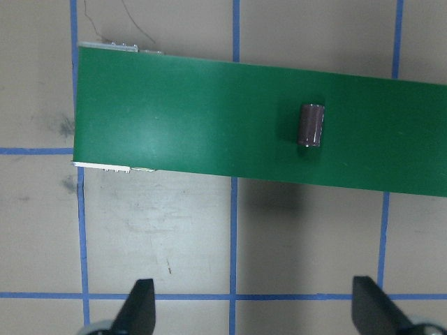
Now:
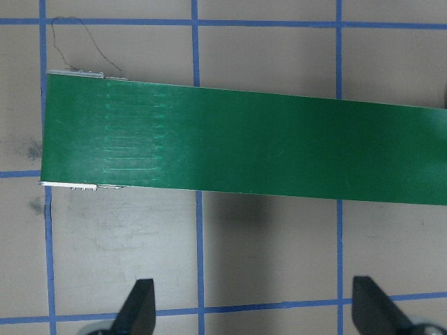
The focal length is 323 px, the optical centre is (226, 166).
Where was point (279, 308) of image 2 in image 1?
[313, 299]
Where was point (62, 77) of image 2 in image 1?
[94, 50]
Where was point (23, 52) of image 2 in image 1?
[54, 23]
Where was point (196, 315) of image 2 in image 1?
[227, 301]
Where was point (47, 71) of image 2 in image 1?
[78, 43]
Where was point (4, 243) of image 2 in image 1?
[38, 220]
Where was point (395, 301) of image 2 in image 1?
[440, 300]
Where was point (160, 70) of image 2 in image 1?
[197, 43]
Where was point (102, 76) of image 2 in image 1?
[136, 49]
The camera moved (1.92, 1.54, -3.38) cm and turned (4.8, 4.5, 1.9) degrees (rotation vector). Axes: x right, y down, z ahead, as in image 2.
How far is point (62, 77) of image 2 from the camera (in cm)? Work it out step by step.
Same point in image 1: (94, 50)
Lens distortion: small
Without the rotation = (94, 50) rotated by (-4.8, -4.5, -1.9) degrees = (64, 81)
Shift in y = 81 - 77 = 4 px, too small to triangulate
Depth by eye ~ 44.9 cm
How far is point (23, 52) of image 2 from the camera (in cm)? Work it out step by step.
Same point in image 1: (54, 23)
Lens distortion: small
Without the rotation = (54, 23) rotated by (-4.8, -4.5, -1.9) degrees = (22, 55)
Shift in y = 55 - 52 = 3 px, too small to triangulate
Depth by eye ~ 51.1 cm
